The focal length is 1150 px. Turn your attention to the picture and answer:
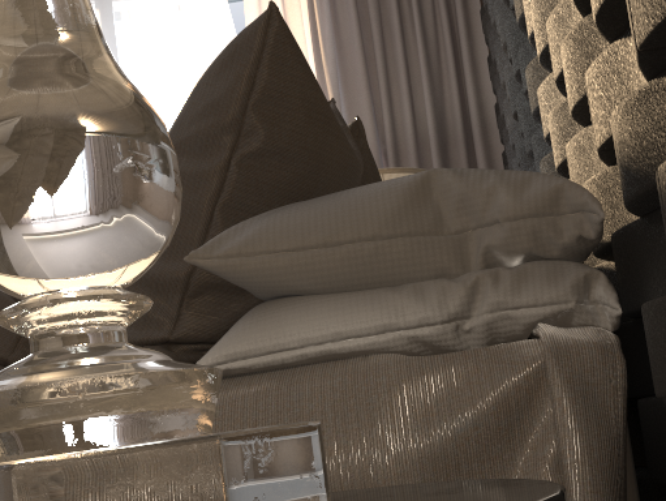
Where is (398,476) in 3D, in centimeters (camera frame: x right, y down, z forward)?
(6, 22, 112)

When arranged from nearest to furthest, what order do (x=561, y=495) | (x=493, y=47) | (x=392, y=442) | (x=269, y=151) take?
(x=561, y=495), (x=392, y=442), (x=269, y=151), (x=493, y=47)

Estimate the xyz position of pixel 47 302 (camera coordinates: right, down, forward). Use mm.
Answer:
(-140, 26, 574)

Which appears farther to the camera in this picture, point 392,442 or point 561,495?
point 392,442

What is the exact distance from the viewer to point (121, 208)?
22.6 inches

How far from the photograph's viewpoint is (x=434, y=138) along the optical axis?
4.66 meters

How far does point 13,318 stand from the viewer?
58 cm

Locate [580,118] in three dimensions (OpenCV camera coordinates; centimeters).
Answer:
(35, -19, 161)

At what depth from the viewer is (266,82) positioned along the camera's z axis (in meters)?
1.59

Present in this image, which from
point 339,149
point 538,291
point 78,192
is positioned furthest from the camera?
point 339,149

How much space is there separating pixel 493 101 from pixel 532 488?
14.0ft

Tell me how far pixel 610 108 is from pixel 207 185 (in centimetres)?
59

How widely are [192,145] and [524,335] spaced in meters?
0.61

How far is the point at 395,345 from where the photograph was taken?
1.24 metres

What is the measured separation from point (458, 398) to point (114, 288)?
24.5 inches

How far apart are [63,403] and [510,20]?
2.58 m

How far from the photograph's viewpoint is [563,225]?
1.26 m

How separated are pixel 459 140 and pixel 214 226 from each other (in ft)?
10.5

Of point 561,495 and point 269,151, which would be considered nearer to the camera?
point 561,495

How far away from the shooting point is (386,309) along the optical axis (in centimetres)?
124

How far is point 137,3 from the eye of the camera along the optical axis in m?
4.86

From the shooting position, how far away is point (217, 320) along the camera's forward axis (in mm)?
1609
